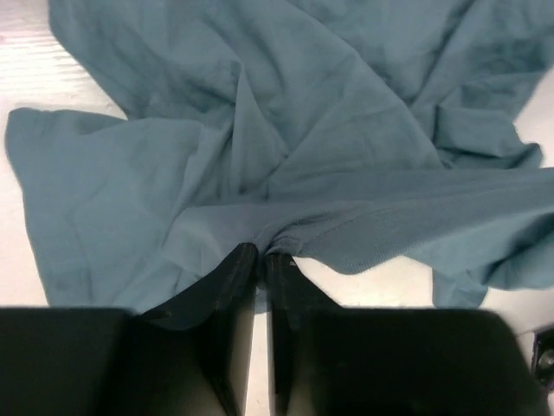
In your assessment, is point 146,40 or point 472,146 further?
point 472,146

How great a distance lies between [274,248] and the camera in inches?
5.36

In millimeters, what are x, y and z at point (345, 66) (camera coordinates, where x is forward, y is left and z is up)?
(239, -51, 104)

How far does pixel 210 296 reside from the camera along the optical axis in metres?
0.09

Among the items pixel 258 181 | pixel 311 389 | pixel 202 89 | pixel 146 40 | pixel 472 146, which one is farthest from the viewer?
pixel 472 146

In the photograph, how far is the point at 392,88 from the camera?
0.855 ft

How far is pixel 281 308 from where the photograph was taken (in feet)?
0.26

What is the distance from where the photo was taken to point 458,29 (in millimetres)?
255

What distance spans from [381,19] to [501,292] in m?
0.34

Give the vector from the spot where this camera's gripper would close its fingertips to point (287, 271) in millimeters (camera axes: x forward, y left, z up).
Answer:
(-44, -10, -1)

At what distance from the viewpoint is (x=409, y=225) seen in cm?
18.0

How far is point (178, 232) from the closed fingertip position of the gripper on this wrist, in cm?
10.2

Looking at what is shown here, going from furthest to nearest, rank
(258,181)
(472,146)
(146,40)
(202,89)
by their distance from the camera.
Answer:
1. (472,146)
2. (258,181)
3. (202,89)
4. (146,40)

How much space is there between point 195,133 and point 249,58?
2.47 inches

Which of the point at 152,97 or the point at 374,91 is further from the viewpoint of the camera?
the point at 374,91

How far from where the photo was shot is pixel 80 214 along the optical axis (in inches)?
9.80

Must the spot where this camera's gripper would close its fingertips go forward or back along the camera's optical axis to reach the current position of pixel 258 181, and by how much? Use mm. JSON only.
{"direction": "forward", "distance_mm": 93}

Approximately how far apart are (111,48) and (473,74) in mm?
271

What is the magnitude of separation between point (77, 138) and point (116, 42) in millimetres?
65

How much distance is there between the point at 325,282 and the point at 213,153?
0.568ft

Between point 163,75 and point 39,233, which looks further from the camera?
point 39,233

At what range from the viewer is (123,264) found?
0.885 feet

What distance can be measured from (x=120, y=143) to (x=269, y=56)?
4.51 inches

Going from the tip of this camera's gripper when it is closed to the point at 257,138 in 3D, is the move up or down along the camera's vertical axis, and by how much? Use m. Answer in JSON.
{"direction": "up", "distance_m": 0.068}

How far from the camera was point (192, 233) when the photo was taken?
22.5cm

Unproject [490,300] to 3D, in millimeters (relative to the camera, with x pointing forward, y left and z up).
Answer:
(396, -256, -103)

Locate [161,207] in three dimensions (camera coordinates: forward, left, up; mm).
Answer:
(249, 83, 4)
